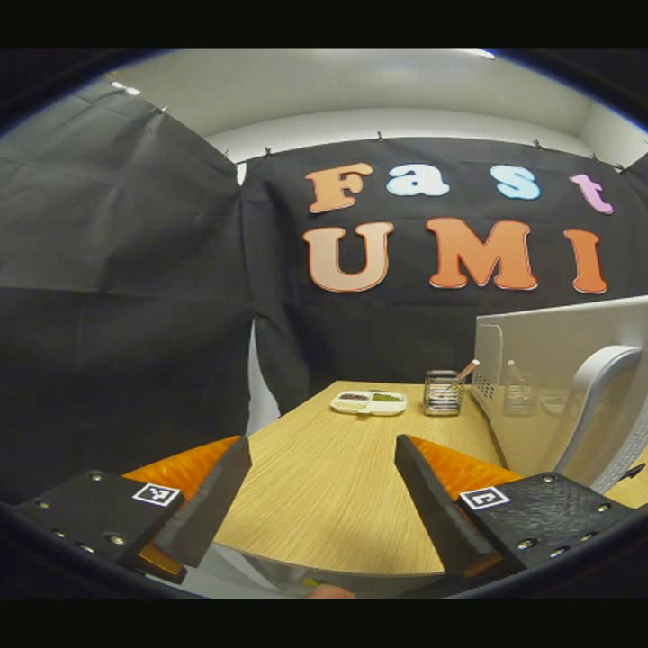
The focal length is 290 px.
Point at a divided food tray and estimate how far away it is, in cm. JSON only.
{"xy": [369, 402], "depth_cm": 61.4}
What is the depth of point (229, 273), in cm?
104.7
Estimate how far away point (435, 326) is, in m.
0.914
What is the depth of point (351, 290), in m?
0.999
